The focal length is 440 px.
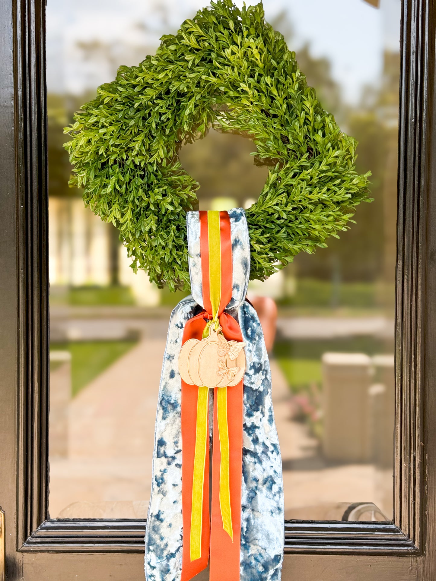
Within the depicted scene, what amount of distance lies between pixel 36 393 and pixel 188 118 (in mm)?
597

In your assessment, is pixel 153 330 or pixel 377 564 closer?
pixel 377 564

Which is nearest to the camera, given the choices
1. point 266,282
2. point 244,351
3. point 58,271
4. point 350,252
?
point 244,351

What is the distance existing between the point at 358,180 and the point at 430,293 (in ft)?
0.91

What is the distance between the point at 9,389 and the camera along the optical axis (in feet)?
2.79

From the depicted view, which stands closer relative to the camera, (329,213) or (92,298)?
(329,213)

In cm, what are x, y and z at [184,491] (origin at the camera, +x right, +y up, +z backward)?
(-6, -35, -76)

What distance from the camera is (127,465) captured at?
1816 mm

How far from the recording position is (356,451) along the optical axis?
175 centimetres

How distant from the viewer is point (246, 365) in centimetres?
77

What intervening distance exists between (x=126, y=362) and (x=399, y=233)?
1567 mm

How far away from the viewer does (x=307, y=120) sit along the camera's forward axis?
0.75 m

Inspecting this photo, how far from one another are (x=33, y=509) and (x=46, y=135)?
2.42ft

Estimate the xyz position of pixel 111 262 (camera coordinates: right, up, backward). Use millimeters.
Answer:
(-428, 111, -1759)

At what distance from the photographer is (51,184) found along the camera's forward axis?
1666 mm

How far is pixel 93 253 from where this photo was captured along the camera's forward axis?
5.95ft

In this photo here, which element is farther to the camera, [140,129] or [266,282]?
[266,282]

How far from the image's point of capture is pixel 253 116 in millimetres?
770

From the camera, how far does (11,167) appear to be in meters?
0.84

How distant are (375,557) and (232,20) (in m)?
1.03

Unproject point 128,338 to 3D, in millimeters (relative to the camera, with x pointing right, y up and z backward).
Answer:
(-435, -236, -2141)

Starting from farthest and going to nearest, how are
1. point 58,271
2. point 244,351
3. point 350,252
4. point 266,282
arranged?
point 350,252
point 58,271
point 266,282
point 244,351

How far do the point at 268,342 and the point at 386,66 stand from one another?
96 centimetres
